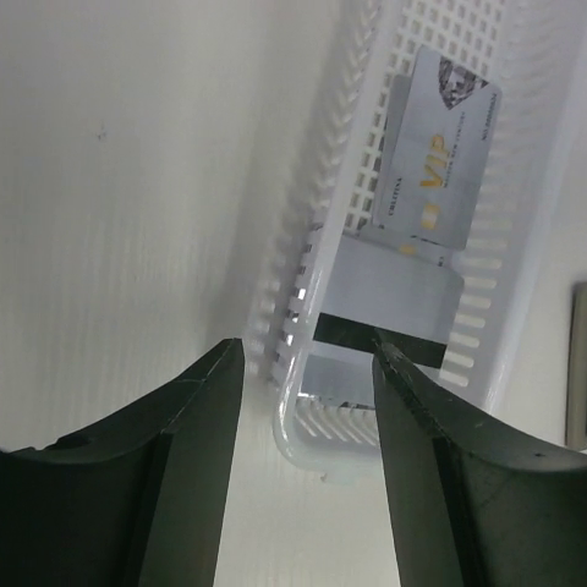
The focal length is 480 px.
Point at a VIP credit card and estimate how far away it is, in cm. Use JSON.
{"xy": [427, 198], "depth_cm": 23.0}
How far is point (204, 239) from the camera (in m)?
0.196
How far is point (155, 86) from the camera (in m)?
0.183
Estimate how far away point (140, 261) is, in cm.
18.7
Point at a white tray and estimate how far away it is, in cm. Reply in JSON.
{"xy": [528, 45], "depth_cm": 24.5}
